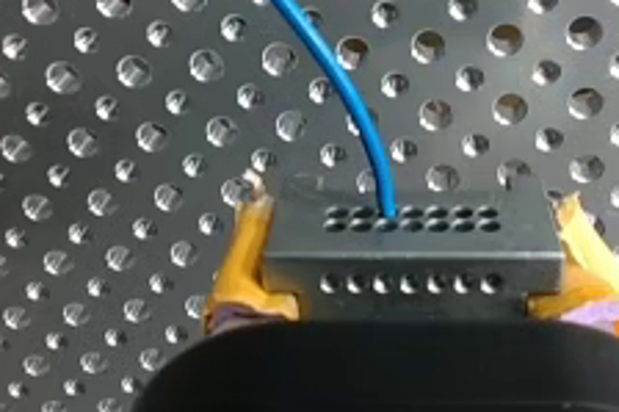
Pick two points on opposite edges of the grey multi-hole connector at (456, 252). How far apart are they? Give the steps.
Actual size ≈ 4.3 cm
Edge pixels: (266, 247), (562, 255)
Apparent size = √((562 − 266)² + (255 − 247)²) = 296 px
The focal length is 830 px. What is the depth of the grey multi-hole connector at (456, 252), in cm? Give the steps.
Distance = focal length × actual size ÷ apparent size = 830 × 4.3 ÷ 296 = 12.1 cm
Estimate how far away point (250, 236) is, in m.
0.133
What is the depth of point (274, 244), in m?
0.123
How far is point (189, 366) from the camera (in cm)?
8.6
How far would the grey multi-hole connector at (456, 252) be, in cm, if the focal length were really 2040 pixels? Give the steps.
Distance = focal length × actual size ÷ apparent size = 2040 × 4.3 ÷ 296 = 29.6 cm
